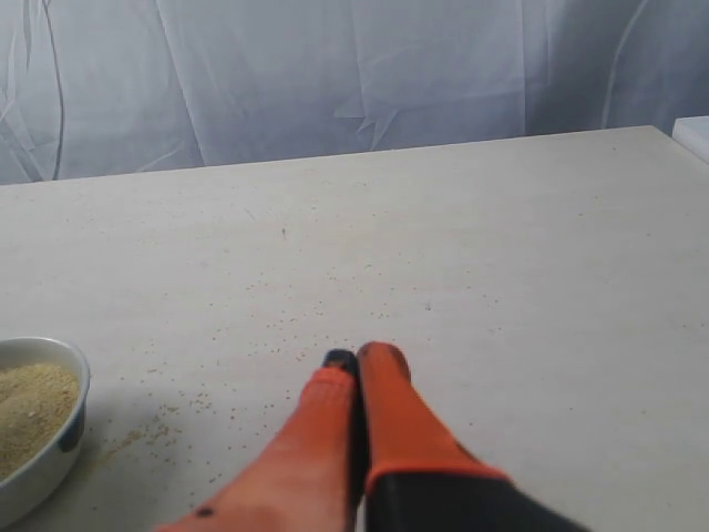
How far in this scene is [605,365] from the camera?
355 millimetres

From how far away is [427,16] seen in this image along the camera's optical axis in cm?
65.5

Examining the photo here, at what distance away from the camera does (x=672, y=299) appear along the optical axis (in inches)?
15.86

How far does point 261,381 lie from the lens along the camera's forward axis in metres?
0.360

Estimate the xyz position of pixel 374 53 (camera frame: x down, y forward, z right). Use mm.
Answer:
(-240, 680, 27)

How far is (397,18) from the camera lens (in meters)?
0.657

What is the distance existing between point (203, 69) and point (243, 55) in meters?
0.054

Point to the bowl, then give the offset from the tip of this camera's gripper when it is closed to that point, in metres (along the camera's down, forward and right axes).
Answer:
(50, 459), offset (0.070, 0.149, -0.149)

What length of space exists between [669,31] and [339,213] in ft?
1.606

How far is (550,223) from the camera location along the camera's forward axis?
0.497m

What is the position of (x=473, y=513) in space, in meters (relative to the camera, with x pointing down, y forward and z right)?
(0.029, 0.061, 0.013)

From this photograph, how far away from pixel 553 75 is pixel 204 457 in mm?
620

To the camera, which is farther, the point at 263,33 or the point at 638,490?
the point at 263,33

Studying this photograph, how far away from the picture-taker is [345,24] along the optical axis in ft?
2.165

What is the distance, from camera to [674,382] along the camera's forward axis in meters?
0.342

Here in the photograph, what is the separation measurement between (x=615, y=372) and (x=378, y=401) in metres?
0.309

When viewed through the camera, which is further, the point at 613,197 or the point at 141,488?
the point at 613,197
